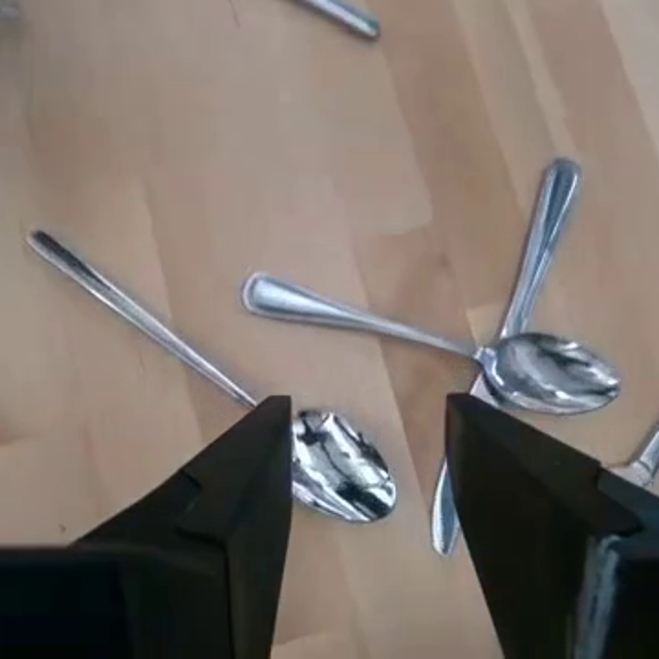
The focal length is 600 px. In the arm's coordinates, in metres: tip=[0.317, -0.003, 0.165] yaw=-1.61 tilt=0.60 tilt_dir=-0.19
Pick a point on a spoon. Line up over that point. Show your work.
Spoon: at (341, 476)
Going straight down, the gripper lands at: (297, 450)
Error right in the picture ≈ 0.016 m
Error up in the picture ≈ -0.012 m
Picture right, in the arm's axes = (cos(yaw), sin(yaw)) = (cos(-1.61), sin(-1.61)) = (-0.039, -0.999)
Picture up, in the arm's axes = (-sin(yaw), cos(yaw)) = (0.999, -0.039)
Move = error right × picture right + error up × picture up = 0.016 × (-0.039, -0.999) + (-0.012) × (0.999, -0.039) = (-0.013, -0.016) m
Target = tip + move = (0.317, -0.003) + (-0.013, -0.016) = (0.304, -0.019) m
Length of the move = √((-0.013)² + (-0.016)²) = 0.021 m
Lined up before the move (within 0.02 m)? 0.021 ≥ 0.02, so no
